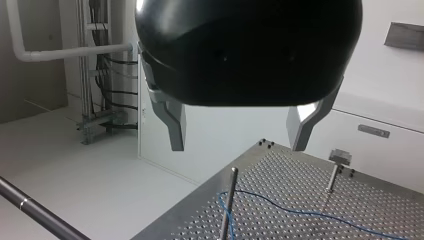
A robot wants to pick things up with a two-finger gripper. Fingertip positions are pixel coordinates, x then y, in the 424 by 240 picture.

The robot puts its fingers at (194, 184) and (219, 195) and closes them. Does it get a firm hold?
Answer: No

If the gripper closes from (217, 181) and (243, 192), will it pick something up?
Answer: Yes

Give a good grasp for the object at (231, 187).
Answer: [[223, 182], [240, 188]]

